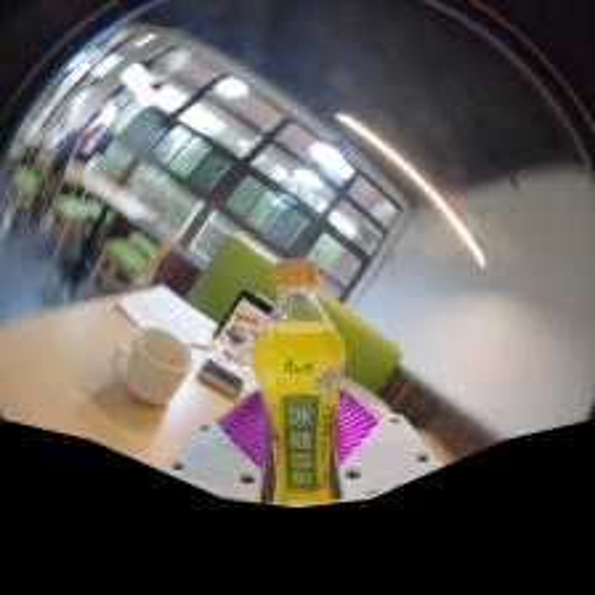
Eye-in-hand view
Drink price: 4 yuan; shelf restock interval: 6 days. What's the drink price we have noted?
4 yuan
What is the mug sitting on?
The mug is sitting on the wooden table.
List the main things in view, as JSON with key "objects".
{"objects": ["drink bottle", "mug", "table", "papers", "green seat back", "chairs", "windows", "ceiling lights", "gripper"]}
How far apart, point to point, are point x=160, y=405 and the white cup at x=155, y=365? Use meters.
Roughly 0.08 m.
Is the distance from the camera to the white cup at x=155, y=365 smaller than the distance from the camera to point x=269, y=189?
yes
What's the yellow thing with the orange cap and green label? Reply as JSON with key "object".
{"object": "drink bottle"}
